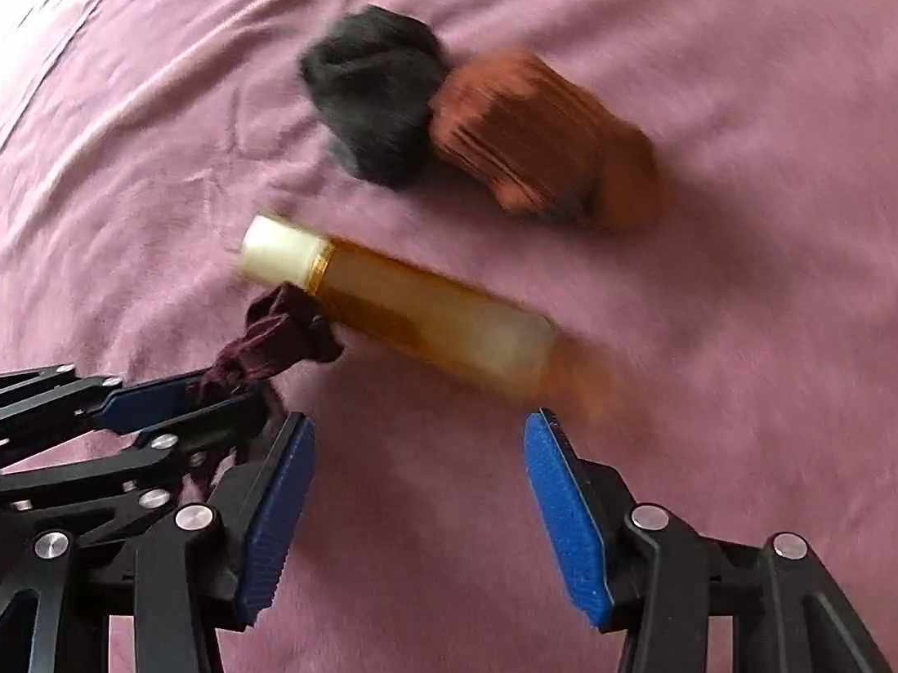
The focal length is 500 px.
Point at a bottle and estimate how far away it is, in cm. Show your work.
Position in the image: (471, 334)
Edges: (382, 341), (413, 266)
Span in the image = √((413 − 382)² + (341 − 266)²) = 81 px
True span ≈ 2.7 cm
Distance from the camera = focal length × true span ÷ span in the image = 500 × 2.7 ÷ 81 = 16.7 cm
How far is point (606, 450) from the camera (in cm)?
15.7
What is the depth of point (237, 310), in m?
0.22
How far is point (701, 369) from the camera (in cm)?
14.9
